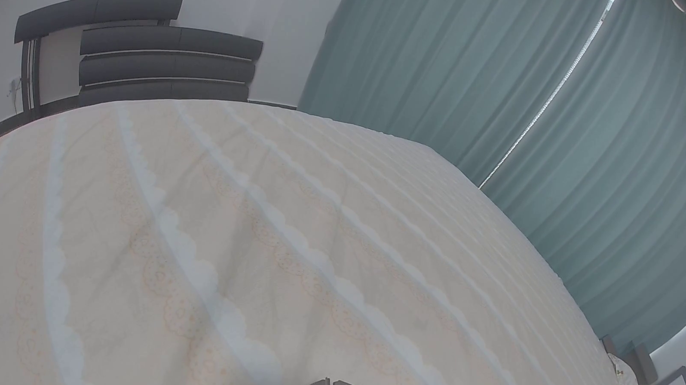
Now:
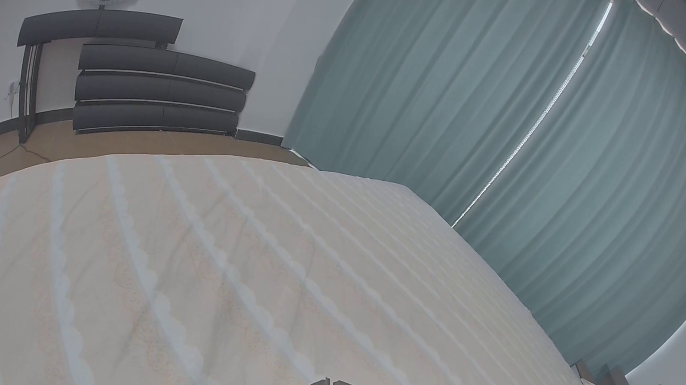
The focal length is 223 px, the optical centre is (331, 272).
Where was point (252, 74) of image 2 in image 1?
[259, 44]
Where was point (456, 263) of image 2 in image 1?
[489, 219]
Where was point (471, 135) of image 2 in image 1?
[494, 95]
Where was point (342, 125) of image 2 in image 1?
[357, 89]
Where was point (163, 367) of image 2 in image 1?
[163, 288]
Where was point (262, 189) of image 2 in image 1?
[284, 128]
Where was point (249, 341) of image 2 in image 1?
[278, 261]
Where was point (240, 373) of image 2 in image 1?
[268, 297]
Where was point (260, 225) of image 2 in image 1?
[285, 155]
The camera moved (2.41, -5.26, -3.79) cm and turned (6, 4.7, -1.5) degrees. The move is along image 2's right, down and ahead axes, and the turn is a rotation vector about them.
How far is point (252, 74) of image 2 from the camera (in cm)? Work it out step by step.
Same point in image 1: (259, 44)
Lens distortion: too large to triangulate
Estimated depth ~ 121.6 cm
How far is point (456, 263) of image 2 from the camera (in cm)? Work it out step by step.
Same point in image 1: (489, 219)
Lens distortion: too large to triangulate
Estimated depth ~ 62.0 cm
